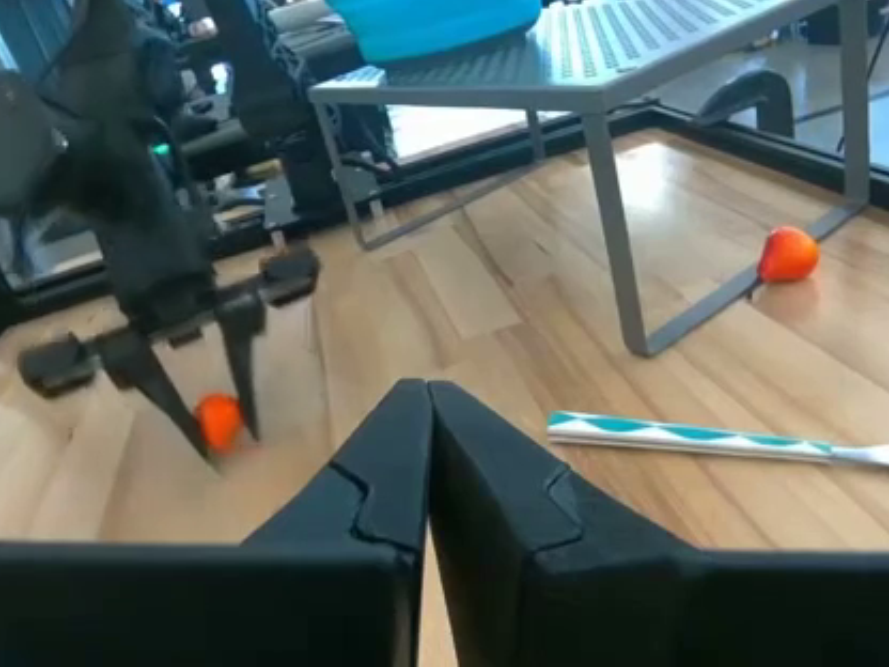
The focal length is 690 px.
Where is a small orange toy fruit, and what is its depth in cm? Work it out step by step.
Pixel: (787, 264)
Edge pixels: (789, 227), (789, 281)
Size in pixels = 281 - 227 = 54 px
Physical size ≈ 3.2 cm
Distance from the camera = focal length * physical size / size in pixels = 690 * 3.2 / 54 = 40.9 cm
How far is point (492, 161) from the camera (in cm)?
74.3
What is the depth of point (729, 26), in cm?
36.2
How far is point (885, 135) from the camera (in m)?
2.613
